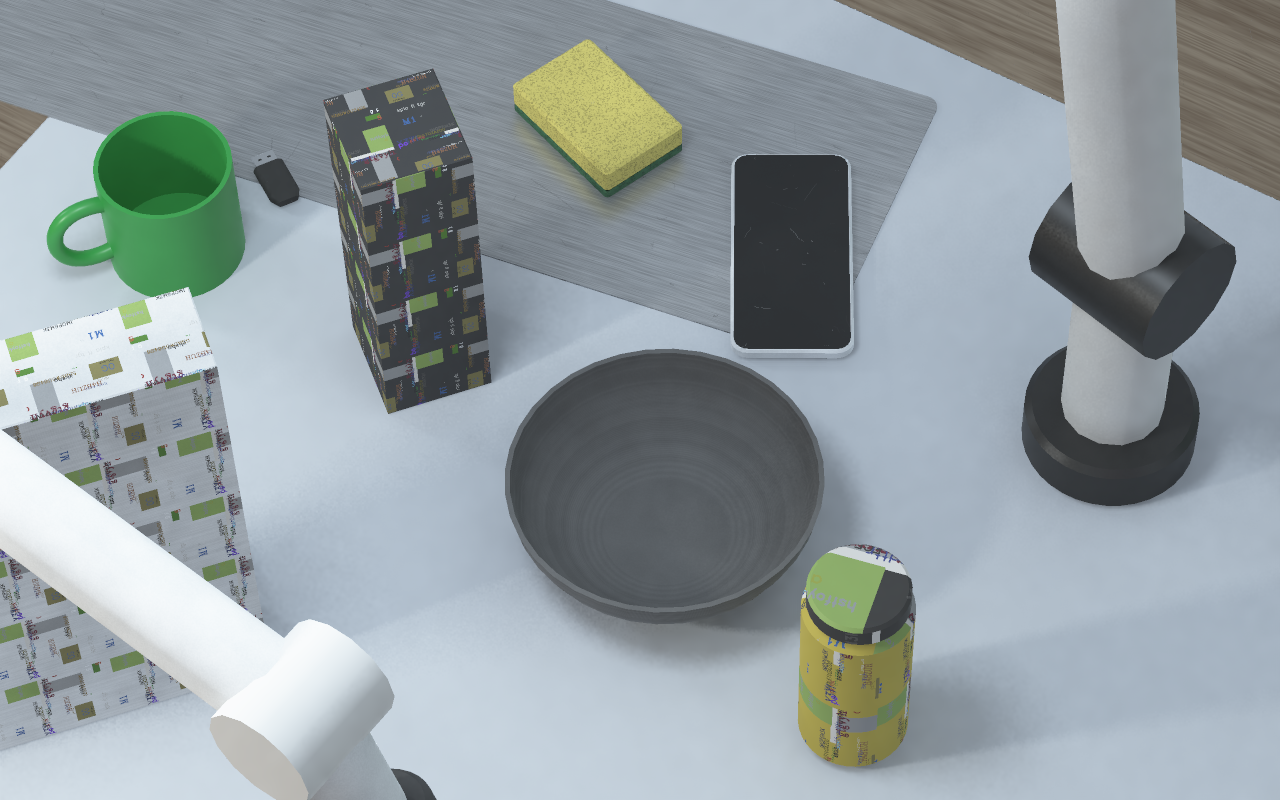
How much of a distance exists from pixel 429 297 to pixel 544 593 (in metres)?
0.182

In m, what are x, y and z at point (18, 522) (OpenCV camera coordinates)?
(-0.266, 0.052, 1.657)

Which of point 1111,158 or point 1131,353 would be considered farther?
point 1131,353

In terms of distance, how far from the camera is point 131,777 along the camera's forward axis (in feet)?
7.056

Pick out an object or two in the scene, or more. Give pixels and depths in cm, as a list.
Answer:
- box [410, 239]: 217.0 cm
- bowl [664, 485]: 225.4 cm

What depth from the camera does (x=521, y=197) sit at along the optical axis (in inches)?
93.89

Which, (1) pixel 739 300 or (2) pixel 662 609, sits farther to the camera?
(1) pixel 739 300

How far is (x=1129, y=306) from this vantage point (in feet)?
6.874

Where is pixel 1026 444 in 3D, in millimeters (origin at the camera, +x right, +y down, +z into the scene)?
(225, 26, 2256)

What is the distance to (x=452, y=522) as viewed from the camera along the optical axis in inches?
88.44

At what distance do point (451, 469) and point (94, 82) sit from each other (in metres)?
0.380

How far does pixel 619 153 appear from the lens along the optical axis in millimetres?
2372

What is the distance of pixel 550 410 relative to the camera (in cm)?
223.1

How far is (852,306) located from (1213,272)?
278 millimetres

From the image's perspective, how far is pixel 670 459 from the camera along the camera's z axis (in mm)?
2262

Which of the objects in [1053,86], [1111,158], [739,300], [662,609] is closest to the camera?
[1111,158]

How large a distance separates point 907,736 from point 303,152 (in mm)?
555

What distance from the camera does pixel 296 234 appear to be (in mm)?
2373
